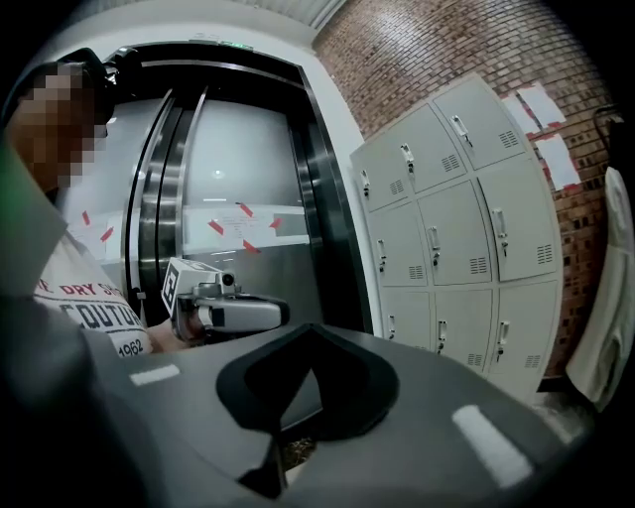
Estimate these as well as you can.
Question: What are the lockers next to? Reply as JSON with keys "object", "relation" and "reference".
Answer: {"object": "lockers", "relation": "next to", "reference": "glass doors"}

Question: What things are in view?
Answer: There are grey lockers, a brick wall, glass doors with red tape, a person with a pixelated face holding a device, and part of a dark gripper.

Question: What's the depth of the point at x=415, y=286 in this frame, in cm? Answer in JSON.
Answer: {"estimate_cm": 68.0}

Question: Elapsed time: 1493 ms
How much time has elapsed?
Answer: The elapsed time is 1493 ms.

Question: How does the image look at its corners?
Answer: Dark, with heavy fisheye vignetting

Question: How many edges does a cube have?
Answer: Twelve edges

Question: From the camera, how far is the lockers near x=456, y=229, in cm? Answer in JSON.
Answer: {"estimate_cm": 50.0}

